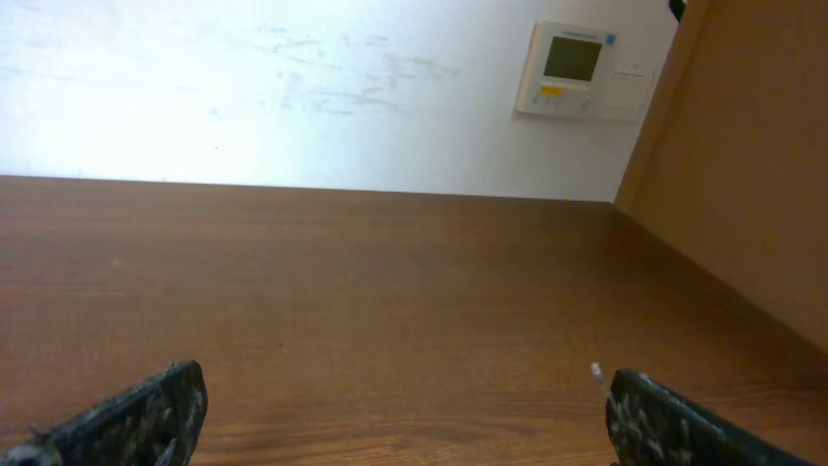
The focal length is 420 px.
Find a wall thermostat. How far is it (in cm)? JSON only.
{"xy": [568, 67], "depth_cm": 61.6}
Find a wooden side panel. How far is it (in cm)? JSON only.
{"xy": [738, 168], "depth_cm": 55.9}
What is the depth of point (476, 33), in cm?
56.4
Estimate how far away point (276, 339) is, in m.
0.34
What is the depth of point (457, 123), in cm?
62.1
